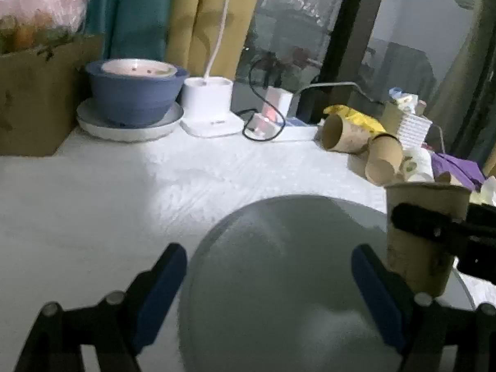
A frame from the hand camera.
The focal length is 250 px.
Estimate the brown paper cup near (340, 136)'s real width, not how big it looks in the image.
6.1 centimetres
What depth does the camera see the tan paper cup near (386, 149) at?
39.7 centimetres
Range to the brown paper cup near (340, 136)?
45.9 centimetres
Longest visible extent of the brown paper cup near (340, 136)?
9.2 centimetres
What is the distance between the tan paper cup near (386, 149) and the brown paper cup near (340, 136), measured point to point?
9.6 centimetres
